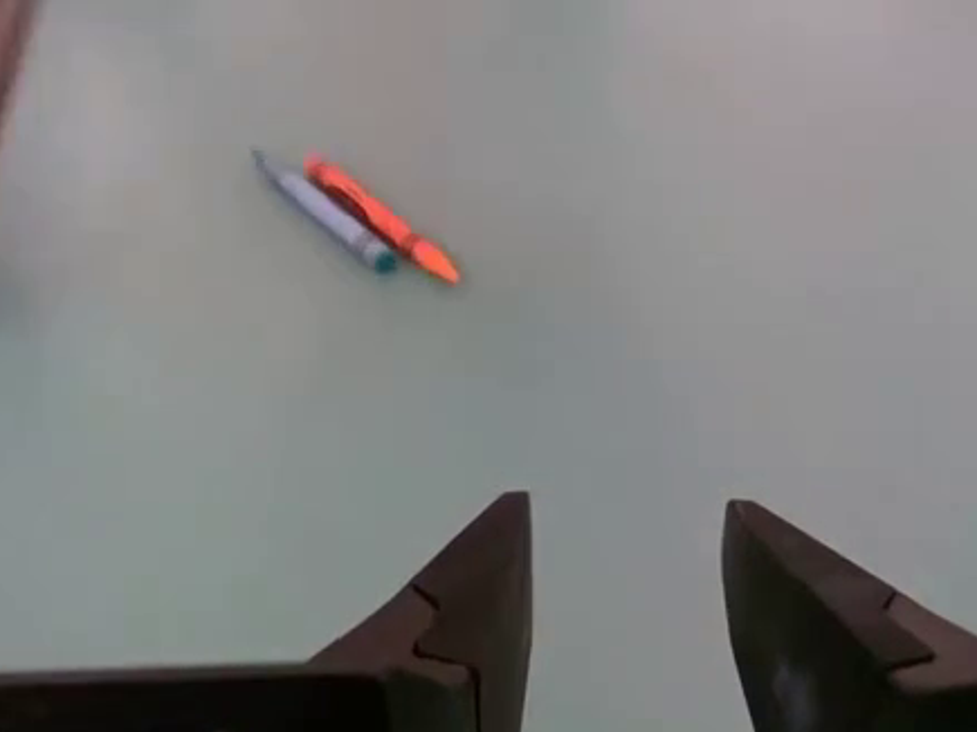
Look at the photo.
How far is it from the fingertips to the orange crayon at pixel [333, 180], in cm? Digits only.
21.8

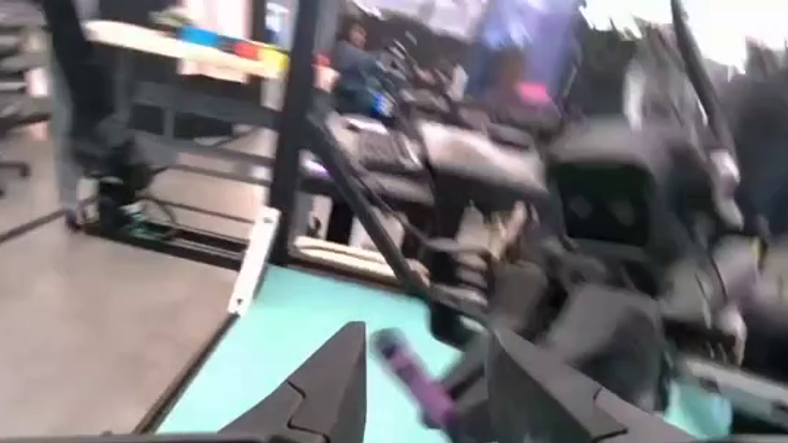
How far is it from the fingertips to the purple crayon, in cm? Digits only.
3.3

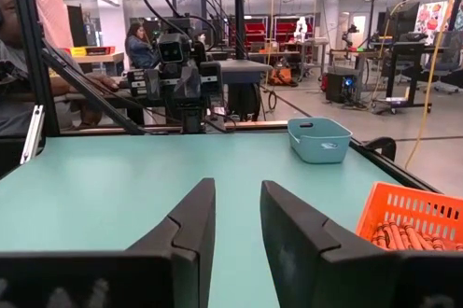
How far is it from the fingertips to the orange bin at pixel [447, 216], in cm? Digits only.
39.1

